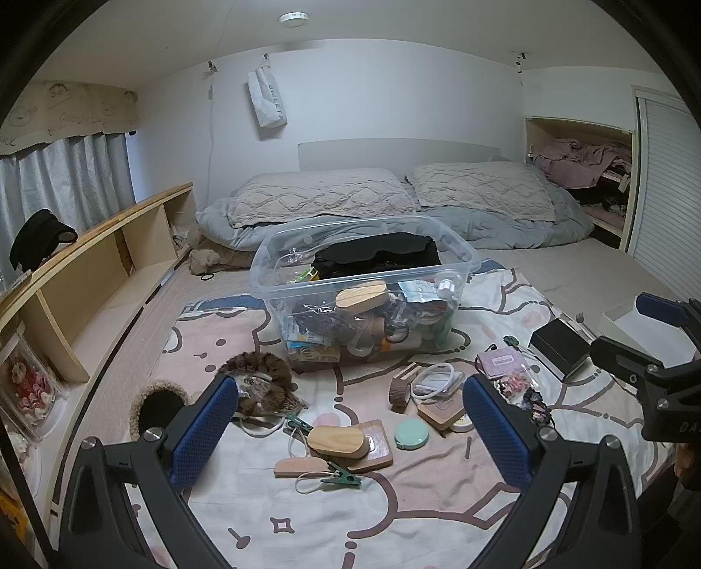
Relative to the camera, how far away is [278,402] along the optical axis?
391 mm

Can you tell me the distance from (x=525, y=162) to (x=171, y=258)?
6.764 feet

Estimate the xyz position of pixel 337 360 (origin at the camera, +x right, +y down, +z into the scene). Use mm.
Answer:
(-19, 113, 494)

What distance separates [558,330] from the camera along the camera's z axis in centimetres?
42.9

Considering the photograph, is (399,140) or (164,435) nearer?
(164,435)

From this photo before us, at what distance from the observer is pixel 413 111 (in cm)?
110.6

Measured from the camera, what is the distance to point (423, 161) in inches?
49.22

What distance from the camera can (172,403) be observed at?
1.129ft

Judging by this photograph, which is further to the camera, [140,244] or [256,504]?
[140,244]

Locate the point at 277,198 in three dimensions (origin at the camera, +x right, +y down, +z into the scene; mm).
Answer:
(-253, -365, 896)

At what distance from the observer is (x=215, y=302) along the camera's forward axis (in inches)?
26.87

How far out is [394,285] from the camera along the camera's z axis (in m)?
0.455

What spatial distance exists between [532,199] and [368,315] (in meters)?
1.038

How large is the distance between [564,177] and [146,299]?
202.0cm

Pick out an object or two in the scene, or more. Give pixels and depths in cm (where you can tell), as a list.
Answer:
- clear plastic bin [281,280]
- mint round compact [411,433]: 34.4 cm
- brown tape roll [400,392]: 38.7 cm
- wooden shelf [88,272]
- furry brown scrunchie [263,381]
- green clip [342,475]: 29.7 cm

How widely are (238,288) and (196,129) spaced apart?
0.914 m

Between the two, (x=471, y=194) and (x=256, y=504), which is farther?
(x=471, y=194)

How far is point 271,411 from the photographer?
1.251ft
